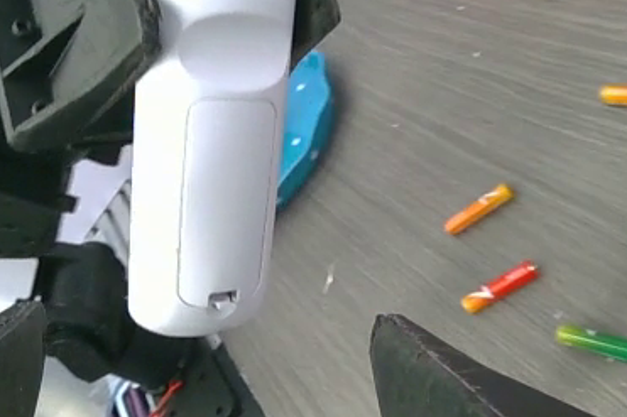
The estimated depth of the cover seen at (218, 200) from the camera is 18.3 centimeters.
